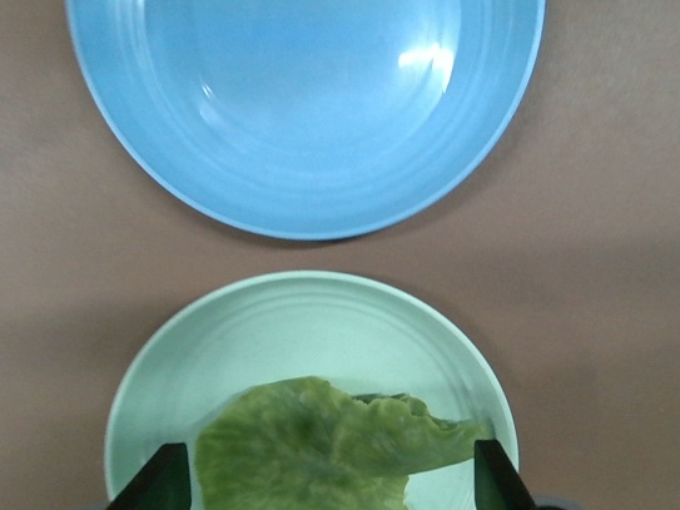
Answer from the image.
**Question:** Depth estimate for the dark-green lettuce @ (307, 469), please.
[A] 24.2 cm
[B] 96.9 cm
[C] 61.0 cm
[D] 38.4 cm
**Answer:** A

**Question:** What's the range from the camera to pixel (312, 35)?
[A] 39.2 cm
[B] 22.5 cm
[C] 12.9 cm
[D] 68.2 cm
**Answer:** B

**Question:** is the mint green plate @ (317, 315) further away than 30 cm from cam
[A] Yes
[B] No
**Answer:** B

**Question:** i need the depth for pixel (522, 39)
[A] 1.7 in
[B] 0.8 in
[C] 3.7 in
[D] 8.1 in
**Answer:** D

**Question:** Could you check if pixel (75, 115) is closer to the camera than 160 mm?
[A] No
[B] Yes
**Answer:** A

